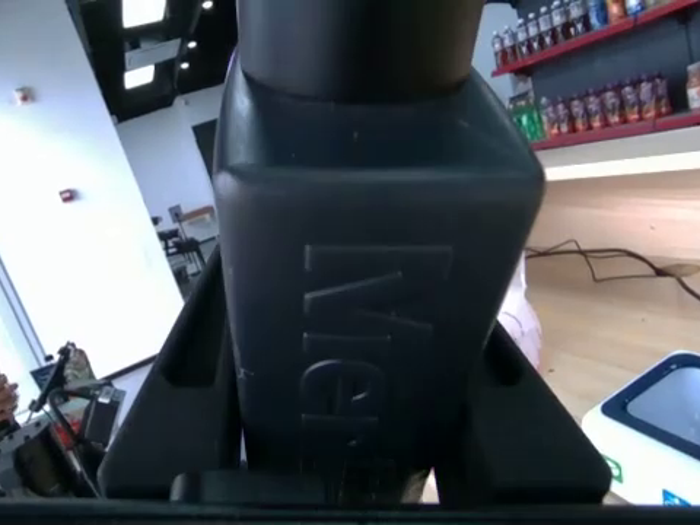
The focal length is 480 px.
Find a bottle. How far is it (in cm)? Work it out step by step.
Position in the image: (697, 70)
Endpoints: (698, 63), (698, 108)
Size in pixels = 108 − 63 = 45 px
True size ≈ 15.6 cm
Depth = focal length × true size ÷ size in pixels = 480 × 15.6 ÷ 45 = 166.4 cm
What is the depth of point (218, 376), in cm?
8.1
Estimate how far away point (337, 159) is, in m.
0.050
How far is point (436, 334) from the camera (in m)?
0.062
